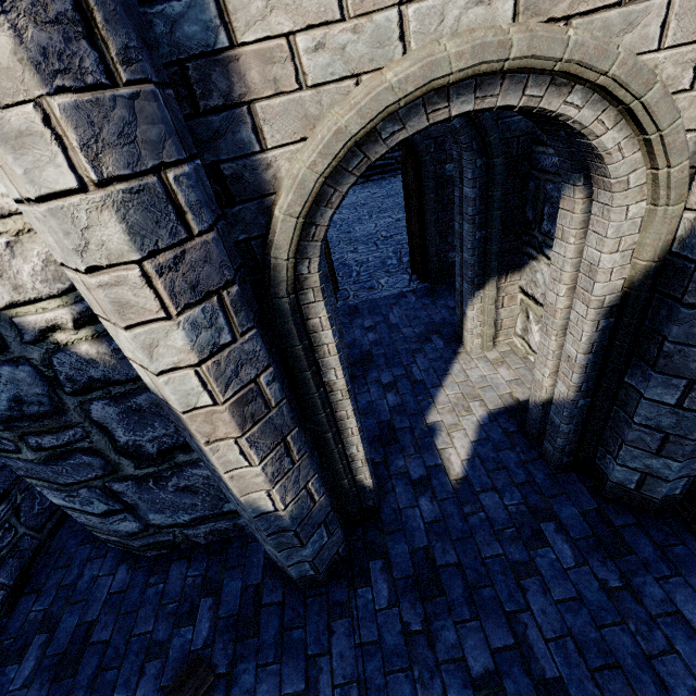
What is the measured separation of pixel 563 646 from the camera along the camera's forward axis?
7.72 ft

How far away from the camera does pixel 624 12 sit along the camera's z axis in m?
1.44

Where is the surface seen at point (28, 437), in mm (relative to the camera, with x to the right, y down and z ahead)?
(-2209, 621, 2408)

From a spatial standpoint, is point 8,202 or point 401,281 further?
point 401,281

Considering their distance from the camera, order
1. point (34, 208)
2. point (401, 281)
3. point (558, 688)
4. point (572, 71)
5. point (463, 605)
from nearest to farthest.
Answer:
point (34, 208), point (572, 71), point (558, 688), point (463, 605), point (401, 281)

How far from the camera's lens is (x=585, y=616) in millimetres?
2457

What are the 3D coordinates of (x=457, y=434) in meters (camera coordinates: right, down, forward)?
(1.22, 0.96, 3.88)

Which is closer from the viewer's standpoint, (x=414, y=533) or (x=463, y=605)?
(x=463, y=605)

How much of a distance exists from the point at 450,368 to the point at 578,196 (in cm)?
282

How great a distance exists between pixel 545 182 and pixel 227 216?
3.27 m

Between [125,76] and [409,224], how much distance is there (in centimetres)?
598

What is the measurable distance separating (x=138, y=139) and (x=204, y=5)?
0.61m

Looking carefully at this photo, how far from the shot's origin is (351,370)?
493 centimetres

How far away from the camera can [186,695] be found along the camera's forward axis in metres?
2.51

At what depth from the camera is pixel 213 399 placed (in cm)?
165

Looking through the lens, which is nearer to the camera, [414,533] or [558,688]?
[558,688]

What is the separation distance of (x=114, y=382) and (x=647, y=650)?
3.86 metres

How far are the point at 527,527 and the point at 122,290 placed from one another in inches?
134

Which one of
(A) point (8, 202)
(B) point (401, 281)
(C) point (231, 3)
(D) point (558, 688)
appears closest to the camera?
(C) point (231, 3)

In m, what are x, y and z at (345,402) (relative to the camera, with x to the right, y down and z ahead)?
(-0.02, 0.39, 2.50)

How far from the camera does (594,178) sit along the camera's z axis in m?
1.97

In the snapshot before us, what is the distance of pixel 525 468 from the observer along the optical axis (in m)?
3.41

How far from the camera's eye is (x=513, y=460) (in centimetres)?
350
